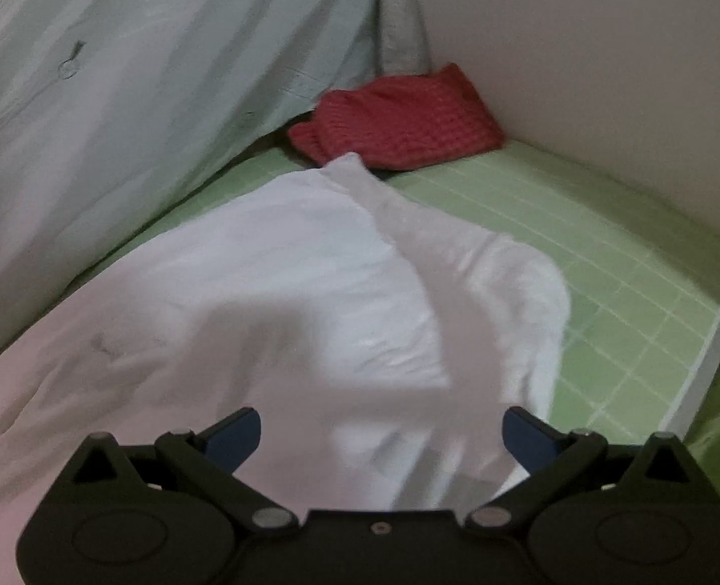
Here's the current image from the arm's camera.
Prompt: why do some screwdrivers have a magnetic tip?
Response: The magnet holds a steel screw on the tip so it doesn't fall off while you line it up.

Prompt: Find the depth of the green bed seen at (603, 251). (in centimetres)
Response: 27.4cm

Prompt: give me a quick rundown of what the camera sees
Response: A large white cloth is spread over a green surface with a pale grid pattern, and a red textured cloth sits at the far end. Grey-white fabric hangs along the left and a plain wall is on the right. The dark gripper jaws are open at the bottom of the view.

Prompt: Roughly how much farther back than point (266, 315) is point (235, 213) in centimetres?
Response: 11.8cm

Prompt: At what distance from the camera does the red cloth seen at (400, 120) appear in centimetres?
Response: 46.8cm

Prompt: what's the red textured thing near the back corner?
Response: It looks like a folded or bunched-up cloth with a waffle-like texture.

Prompt: Please verify whether the lens is less than 38cm from point (476, 359). Return a boolean.
Response: true

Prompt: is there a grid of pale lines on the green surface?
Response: Yes, there is.

